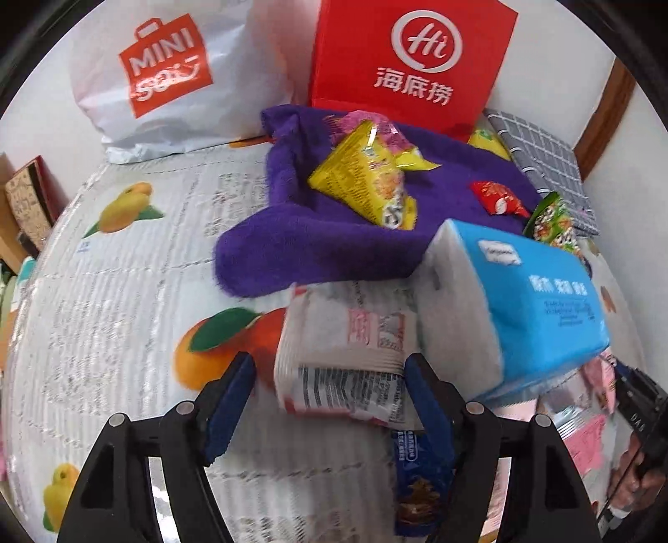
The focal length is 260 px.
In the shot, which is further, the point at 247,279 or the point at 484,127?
the point at 484,127

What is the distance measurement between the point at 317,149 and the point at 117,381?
255 mm

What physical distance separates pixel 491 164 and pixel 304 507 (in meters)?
0.41

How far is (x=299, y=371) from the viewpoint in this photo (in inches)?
4.03

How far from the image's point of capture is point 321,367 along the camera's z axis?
105 mm

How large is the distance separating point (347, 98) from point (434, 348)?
0.888 feet

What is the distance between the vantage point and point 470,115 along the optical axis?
0.24 metres

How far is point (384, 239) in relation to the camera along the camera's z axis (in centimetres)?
13.5

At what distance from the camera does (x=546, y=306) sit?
0.09 meters

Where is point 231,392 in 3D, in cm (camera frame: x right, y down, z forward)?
(-3.6, 3.8, 8.5)

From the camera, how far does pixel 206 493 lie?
0.04 m

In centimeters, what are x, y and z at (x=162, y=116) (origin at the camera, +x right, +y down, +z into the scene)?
(-16.2, -16.9, 16.6)

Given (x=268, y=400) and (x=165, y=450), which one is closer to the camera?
(x=165, y=450)

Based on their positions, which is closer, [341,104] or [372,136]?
[372,136]

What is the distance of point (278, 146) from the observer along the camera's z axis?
163 mm

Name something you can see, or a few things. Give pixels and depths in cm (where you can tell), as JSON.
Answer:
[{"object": "white snack packet", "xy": [347, 359], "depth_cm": 10.8}, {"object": "red paper bag", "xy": [409, 63]}, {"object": "yellow snack bag", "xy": [368, 184], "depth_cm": 15.9}, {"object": "small red packet", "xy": [497, 201], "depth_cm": 22.3}, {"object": "blue tissue pack", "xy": [526, 309], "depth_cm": 9.0}, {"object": "purple towel", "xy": [317, 234], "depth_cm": 12.6}]

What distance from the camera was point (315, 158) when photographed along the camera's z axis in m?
0.22

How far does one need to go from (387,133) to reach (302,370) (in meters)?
0.19
